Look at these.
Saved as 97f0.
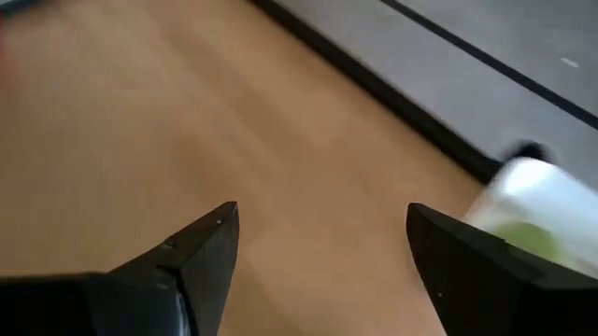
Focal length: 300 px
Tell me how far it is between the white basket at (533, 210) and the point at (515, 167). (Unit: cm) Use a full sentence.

The actual distance between the white basket at (533, 210) and the point at (515, 167) is close to 4.3 cm.

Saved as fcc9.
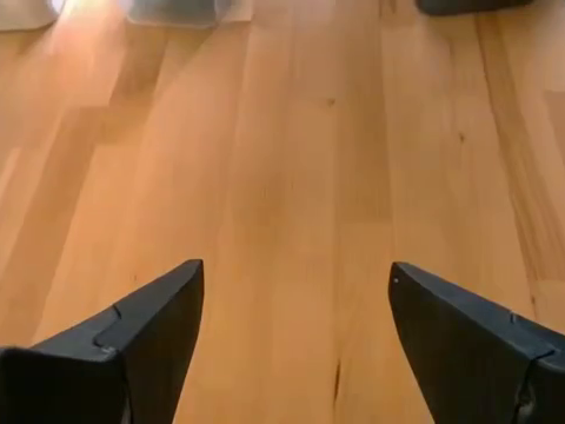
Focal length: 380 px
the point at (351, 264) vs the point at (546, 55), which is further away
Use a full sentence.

Between the point at (351, 264) and the point at (546, 55), the more distant from the lens is the point at (546, 55).

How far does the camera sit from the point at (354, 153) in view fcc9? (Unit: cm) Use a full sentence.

Seen from the camera, the point at (354, 153) in view fcc9 lies at a depth of 35.0 cm.

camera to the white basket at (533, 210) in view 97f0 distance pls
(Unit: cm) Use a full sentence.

The white basket at (533, 210) in view 97f0 appears at a camera distance of 25.7 cm.

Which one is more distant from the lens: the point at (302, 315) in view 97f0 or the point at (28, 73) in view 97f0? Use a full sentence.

Between the point at (302, 315) in view 97f0 and the point at (28, 73) in view 97f0, the greater distance from the camera belongs to the point at (28, 73) in view 97f0.

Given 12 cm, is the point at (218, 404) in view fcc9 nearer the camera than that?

no

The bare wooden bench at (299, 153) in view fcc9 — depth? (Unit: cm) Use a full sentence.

The depth at the bare wooden bench at (299, 153) in view fcc9 is 35.2 cm.

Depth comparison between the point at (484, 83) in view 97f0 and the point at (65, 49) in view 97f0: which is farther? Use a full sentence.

Comparing the point at (484, 83) in view 97f0 with the point at (65, 49) in view 97f0, the object at greater depth is the point at (484, 83) in view 97f0.

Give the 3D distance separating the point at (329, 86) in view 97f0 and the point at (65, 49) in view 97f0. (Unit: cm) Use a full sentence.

A string stretched from the point at (329, 86) in view 97f0 to the point at (65, 49) in view 97f0 would measure 39.4 cm.

